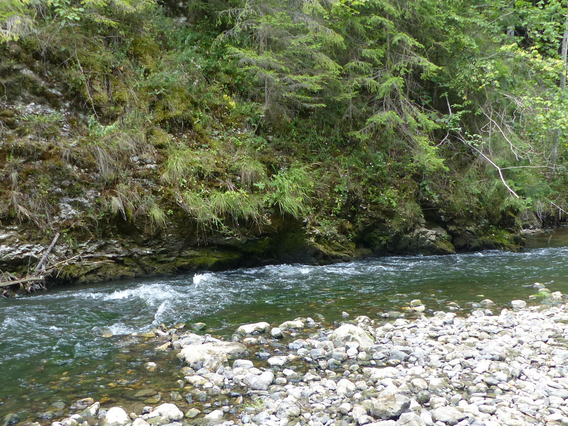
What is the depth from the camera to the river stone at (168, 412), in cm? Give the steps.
Opposite edges: (148, 414), (182, 418)
Physical size across the line of sight: about 28.2 cm
Size in pixels = sqrt((182 - 148)^2 + (418 - 414)^2) = 34 px
Focal length: about 470 px
Distance = focal length * physical size / size in pixels = 470 * 28.2 / 34 = 389.8 cm
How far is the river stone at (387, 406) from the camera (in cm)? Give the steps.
Opposite edges: (370, 407), (409, 405)
Physical size across the line of sight: about 32.0 cm
Size in pixels = sqrt((409 - 370)^2 + (407 - 405)^2) = 39 px
Distance = focal length * physical size / size in pixels = 470 * 32.0 / 39 = 385.6 cm
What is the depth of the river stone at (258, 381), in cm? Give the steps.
Opposite edges: (243, 380), (274, 378)
Physical size across the line of sight: about 29.4 cm
Size in pixels = sqrt((274 - 243)^2 + (380 - 378)^2) = 31 px
Distance = focal length * physical size / size in pixels = 470 * 29.4 / 31 = 445.7 cm
